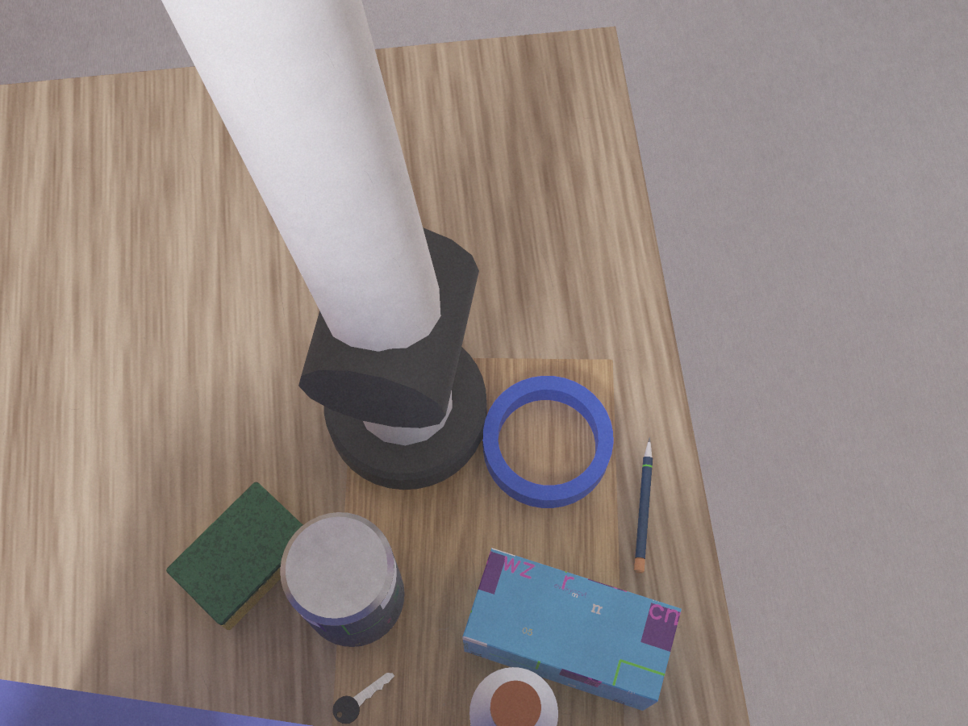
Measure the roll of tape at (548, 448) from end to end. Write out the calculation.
Physical span ≈ 10.2 cm
Opposite edges: (548, 376), (548, 507)
Span in pixels = 507 - 376 = 131 px
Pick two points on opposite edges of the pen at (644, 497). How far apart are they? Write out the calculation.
Physical span ≈ 10.5 cm
Opposite edges: (639, 573), (649, 437)
Span in pixels = √((649 - 639)² + (573 - 437)²) = 136 px
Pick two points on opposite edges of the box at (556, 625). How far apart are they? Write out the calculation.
Physical span ≈ 13.3 cm
Opposite edges: (474, 599), (667, 661)
Span in pixels = √((667 - 474)² + (661 - 599)²) = 203 px
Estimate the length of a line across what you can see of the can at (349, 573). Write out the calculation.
Physical span ≈ 7.3 cm
Opposite edges: (304, 619), (386, 537)
Span in pixels = √((386 - 304)² + (619 - 537)²) = 116 px
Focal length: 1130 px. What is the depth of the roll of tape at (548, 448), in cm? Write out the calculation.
Depth = focal length · physical span / span in pixels = 1130 · 10.2 / 131 = 88.0 cm
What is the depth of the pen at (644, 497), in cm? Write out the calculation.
Depth = focal length · physical span / span in pixels = 1130 · 10.5 / 136 = 87.2 cm
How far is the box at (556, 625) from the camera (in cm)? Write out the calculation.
Depth = focal length · physical span / span in pixels = 1130 · 13.3 / 203 = 74.0 cm
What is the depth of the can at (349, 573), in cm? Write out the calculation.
Depth = focal length · physical span / span in pixels = 1130 · 7.3 / 116 = 71.1 cm
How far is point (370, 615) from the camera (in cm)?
72.8
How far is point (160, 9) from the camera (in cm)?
196.2
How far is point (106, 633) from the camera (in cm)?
82.3
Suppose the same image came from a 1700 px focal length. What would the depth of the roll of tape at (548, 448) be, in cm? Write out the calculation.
Depth = focal length · physical span / span in pixels = 1700 · 10.2 / 131 = 132.4 cm
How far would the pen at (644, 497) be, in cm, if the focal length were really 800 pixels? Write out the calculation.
Depth = focal length · physical span / span in pixels = 800 · 10.5 / 136 = 61.8 cm
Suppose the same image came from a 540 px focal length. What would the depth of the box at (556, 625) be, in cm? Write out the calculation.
Depth = focal length · physical span / span in pixels = 540 · 13.3 / 203 = 35.4 cm
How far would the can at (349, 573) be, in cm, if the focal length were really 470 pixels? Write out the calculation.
Depth = focal length · physical span / span in pixels = 470 · 7.3 / 116 = 29.6 cm
